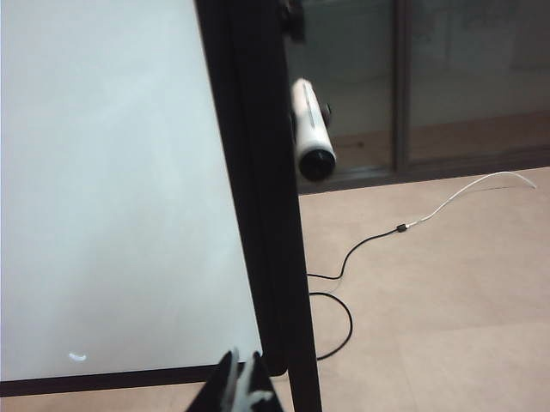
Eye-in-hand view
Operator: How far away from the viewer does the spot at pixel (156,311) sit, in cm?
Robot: 26
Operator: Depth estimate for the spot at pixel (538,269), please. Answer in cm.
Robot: 120
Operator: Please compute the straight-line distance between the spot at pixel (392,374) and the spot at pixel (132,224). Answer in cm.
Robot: 96
